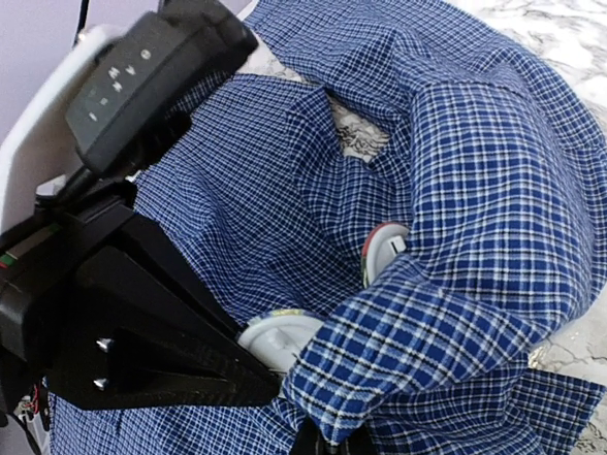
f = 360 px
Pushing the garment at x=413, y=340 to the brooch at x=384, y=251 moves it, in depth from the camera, farther
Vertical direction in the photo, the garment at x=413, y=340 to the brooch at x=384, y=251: up.
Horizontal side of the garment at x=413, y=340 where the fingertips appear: left
